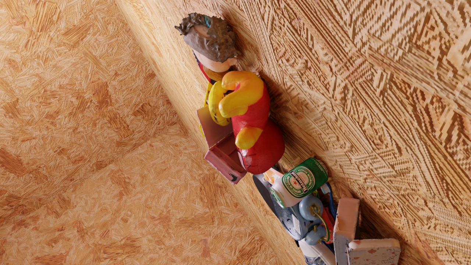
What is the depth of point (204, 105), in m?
0.958
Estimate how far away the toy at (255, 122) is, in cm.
65.1
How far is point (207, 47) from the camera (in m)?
0.615
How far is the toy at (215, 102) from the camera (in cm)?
69.4
